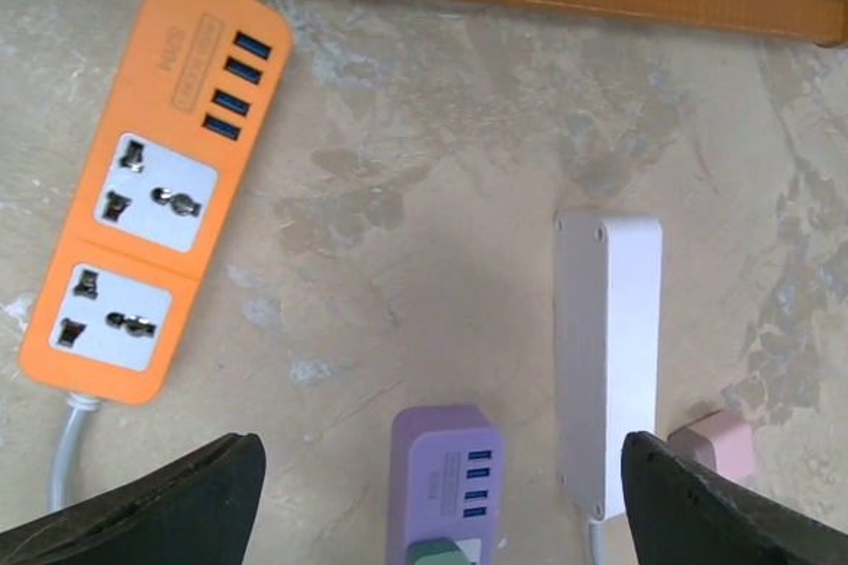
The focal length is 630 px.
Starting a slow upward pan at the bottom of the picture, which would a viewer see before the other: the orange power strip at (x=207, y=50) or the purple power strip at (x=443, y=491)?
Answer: the purple power strip
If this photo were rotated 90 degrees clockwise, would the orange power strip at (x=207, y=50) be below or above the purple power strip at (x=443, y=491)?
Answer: above
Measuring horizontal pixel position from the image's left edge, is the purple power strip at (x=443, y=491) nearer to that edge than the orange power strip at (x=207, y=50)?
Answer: no
